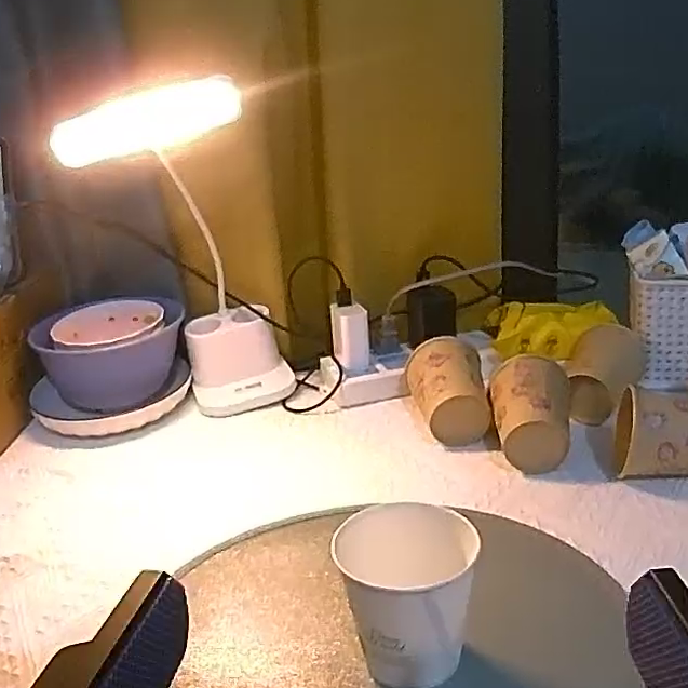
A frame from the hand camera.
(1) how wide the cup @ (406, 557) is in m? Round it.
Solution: approximately 0.06 m
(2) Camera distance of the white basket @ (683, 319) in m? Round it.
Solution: approximately 0.60 m
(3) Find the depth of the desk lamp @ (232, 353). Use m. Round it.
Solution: approximately 0.66 m
